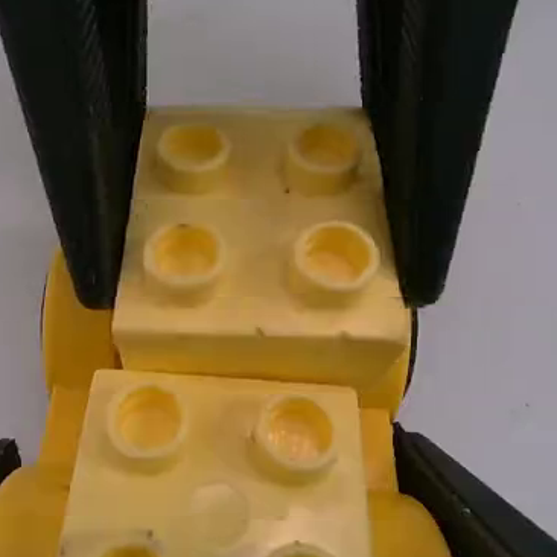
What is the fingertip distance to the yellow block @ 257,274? Something like 4.0 cm.
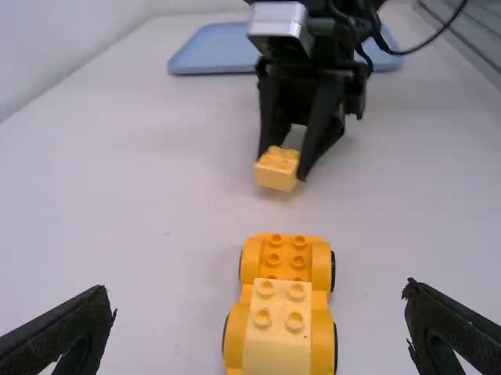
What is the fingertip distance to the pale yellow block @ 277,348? Something like 6.5 cm.
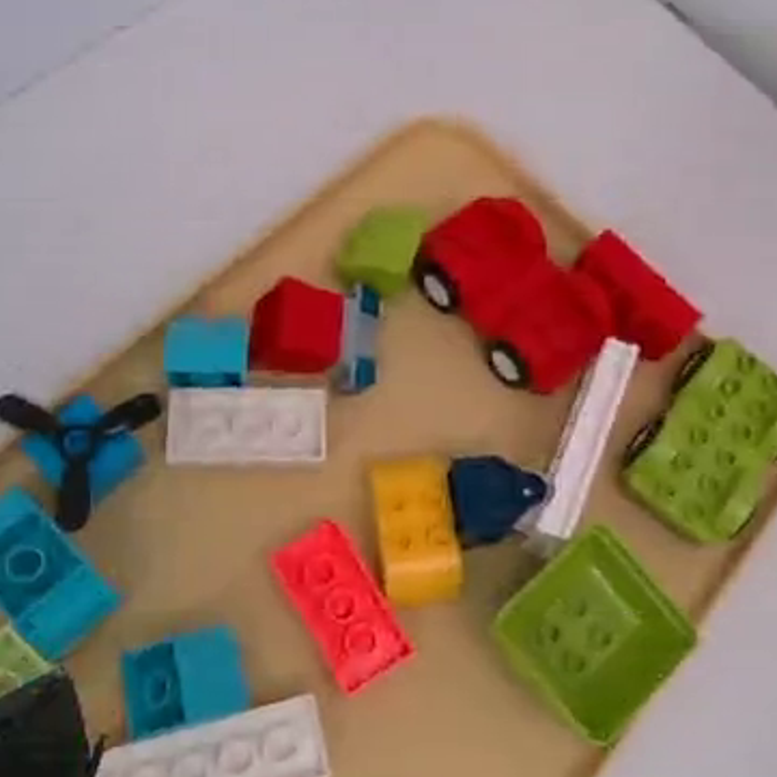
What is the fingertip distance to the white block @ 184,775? Something like 25.7 cm.
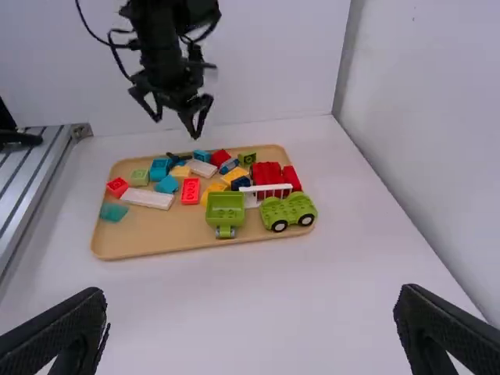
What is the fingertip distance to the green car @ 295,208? Something like 44.4 cm.
